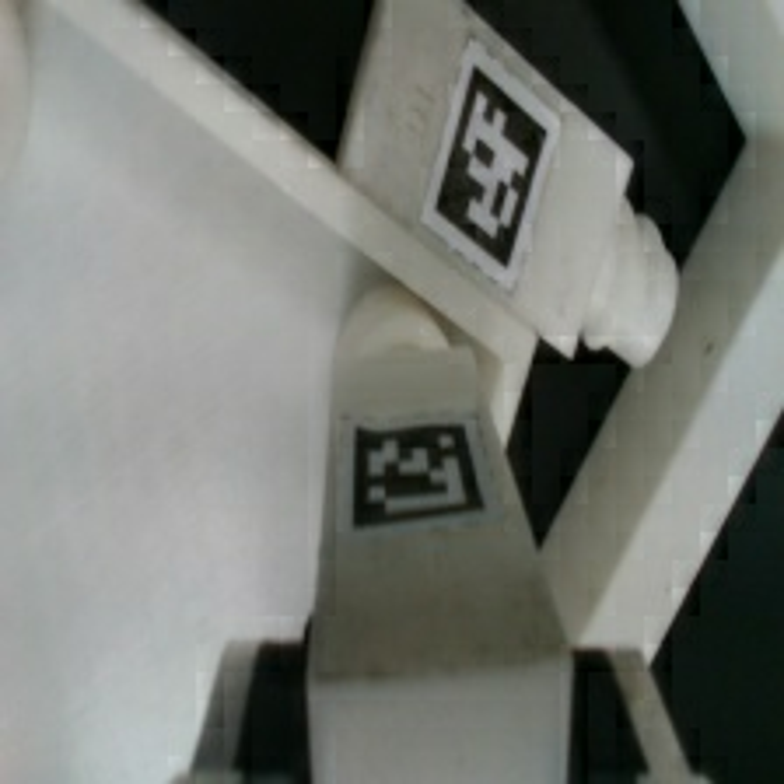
**Question:** Tell me the distance from the viewpoint to the black-and-white tag near (498, 141).
**Answer:** Somewhere near 0.132 meters.

**Question:** What's the grasp width for the black-and-white tag near (498, 141)?
**Answer:** I'd estimate 0.025 meters.

